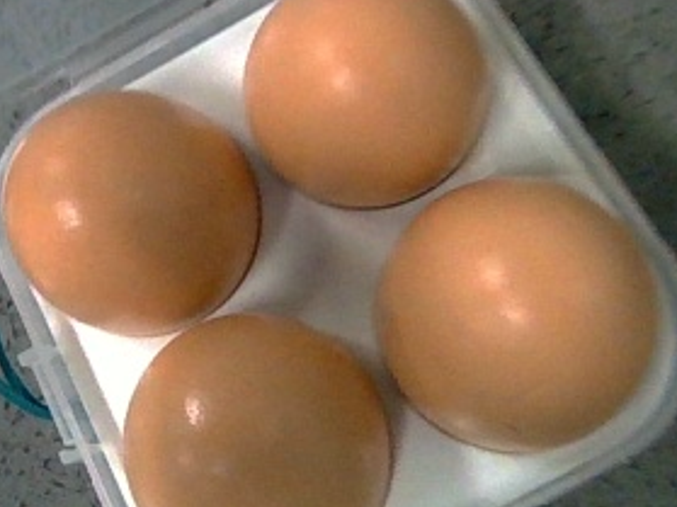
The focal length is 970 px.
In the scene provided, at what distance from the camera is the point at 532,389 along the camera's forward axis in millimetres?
141

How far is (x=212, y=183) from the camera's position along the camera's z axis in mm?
157

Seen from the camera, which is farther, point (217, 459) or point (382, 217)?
point (382, 217)

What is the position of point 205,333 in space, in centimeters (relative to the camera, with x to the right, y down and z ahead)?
(-2.1, 1.2, 15.0)

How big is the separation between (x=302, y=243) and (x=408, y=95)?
35 millimetres

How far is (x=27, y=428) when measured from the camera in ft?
0.669

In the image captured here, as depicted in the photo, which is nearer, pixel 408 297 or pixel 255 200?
pixel 408 297

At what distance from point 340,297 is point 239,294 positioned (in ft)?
0.058

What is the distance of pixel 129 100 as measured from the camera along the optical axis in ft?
0.516

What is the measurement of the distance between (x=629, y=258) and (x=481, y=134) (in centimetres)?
3.5

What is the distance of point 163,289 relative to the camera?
0.507 feet

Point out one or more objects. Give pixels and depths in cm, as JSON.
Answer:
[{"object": "brown egg", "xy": [260, 447], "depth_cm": 13.8}]

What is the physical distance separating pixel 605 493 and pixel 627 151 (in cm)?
6.6

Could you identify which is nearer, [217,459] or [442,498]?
[217,459]

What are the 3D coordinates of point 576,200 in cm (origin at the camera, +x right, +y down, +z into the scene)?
(3.5, -0.8, 14.9)

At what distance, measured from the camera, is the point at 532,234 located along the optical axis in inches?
5.60

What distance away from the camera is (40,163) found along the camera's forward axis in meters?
0.147

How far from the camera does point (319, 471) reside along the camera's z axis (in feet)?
0.463
